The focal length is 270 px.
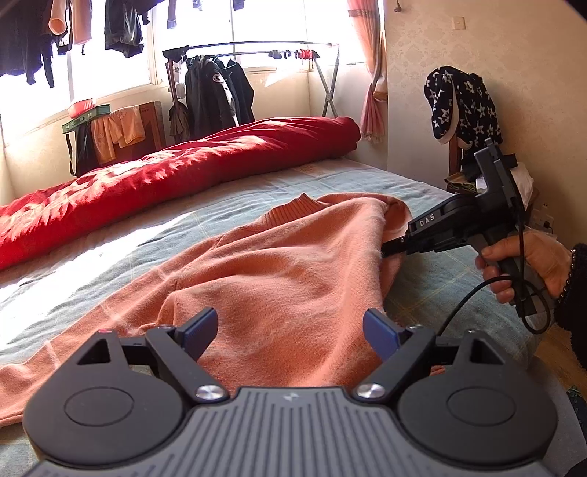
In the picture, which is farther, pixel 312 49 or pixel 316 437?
pixel 312 49

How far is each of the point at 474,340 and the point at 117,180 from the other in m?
0.833

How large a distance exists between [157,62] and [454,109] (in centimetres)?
227.6

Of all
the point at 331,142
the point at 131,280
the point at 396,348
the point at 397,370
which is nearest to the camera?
the point at 397,370

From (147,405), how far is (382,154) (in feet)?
7.440

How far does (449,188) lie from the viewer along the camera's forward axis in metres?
1.069

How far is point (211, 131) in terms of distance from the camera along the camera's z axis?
4.924 feet

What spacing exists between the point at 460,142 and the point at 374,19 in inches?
47.49

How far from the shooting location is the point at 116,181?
646mm

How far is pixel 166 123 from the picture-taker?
179.0cm

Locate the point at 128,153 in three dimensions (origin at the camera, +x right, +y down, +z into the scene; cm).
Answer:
(-106.5, -62.0, 148.9)

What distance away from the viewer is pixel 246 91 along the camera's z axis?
189.2cm

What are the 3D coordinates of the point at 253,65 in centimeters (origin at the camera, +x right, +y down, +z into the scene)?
(-35.5, -172.9, 215.6)

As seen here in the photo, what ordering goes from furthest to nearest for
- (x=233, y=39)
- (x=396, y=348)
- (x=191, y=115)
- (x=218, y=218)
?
(x=233, y=39)
(x=191, y=115)
(x=218, y=218)
(x=396, y=348)

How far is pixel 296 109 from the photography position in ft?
8.537

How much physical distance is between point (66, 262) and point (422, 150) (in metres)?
1.958

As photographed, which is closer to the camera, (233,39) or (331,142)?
(331,142)

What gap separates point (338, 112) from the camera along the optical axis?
7.629ft

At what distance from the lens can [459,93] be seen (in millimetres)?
920

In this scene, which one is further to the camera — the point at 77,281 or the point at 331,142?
the point at 331,142

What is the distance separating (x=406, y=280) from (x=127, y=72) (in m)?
2.594

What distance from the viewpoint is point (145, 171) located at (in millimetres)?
696

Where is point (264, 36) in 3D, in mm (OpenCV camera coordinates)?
(-256, -2066, 2079)
